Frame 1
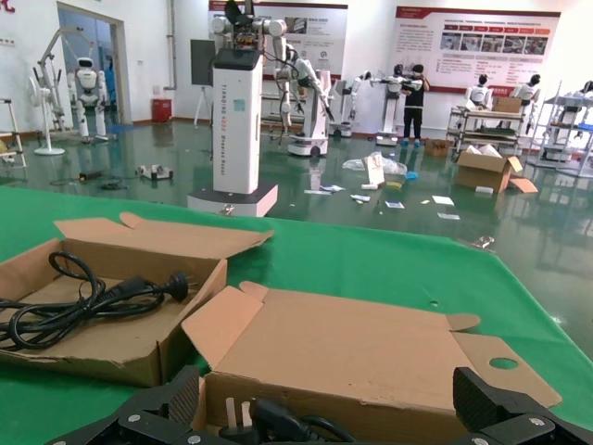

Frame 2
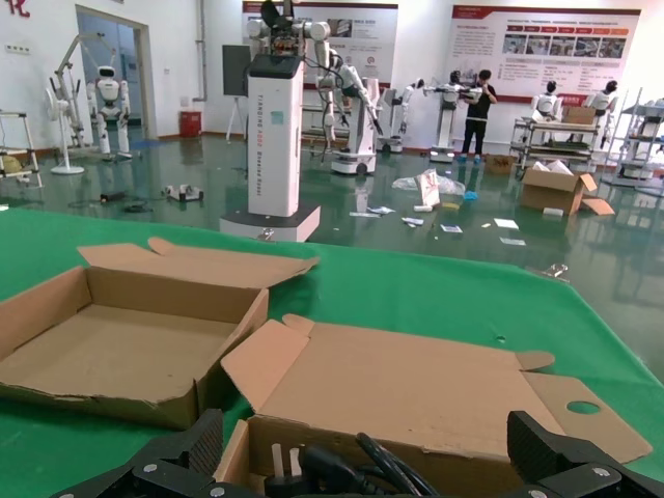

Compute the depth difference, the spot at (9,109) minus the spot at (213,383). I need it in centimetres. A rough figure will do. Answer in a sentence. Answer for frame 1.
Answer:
The spot at (9,109) is farther from the camera than the spot at (213,383) by 424 centimeters.
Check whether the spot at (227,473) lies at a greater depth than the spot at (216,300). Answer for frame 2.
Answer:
No.
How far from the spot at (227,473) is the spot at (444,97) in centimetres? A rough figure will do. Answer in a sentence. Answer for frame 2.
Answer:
The real-world distance between the spot at (444,97) and the spot at (227,473) is approximately 676 centimeters.
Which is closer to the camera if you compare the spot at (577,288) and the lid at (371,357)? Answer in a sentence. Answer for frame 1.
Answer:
The spot at (577,288) and the lid at (371,357) differ in depth, and the closer of them is the lid at (371,357).
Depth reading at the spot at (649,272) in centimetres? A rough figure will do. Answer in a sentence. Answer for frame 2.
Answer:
From where the picture was taken, the spot at (649,272) is about 286 centimeters away.
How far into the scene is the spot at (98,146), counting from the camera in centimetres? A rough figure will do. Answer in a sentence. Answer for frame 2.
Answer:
The spot at (98,146) sits 571 centimeters from the camera.
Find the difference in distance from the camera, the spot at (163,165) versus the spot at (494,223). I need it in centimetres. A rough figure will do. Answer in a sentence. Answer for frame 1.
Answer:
Along the viewing axis, the spot at (163,165) lies beyond the spot at (494,223) by 134 centimeters.
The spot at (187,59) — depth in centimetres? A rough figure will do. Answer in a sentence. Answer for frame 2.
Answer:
The distance from the camera to the spot at (187,59) is 648 centimeters.
